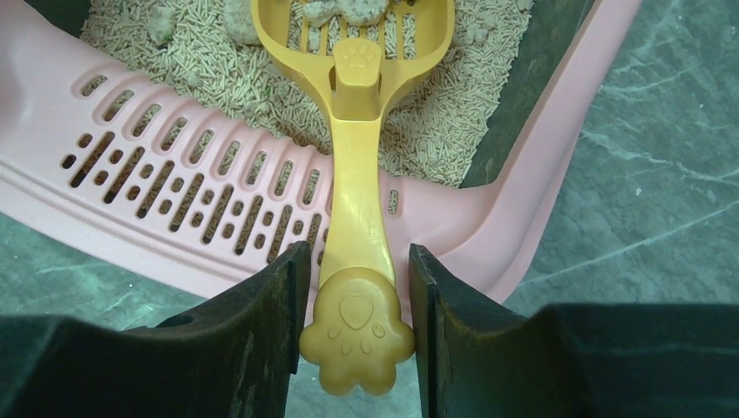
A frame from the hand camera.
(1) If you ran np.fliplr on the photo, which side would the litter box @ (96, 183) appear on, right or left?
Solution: Right
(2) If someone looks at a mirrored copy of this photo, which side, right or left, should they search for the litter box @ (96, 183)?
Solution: Right
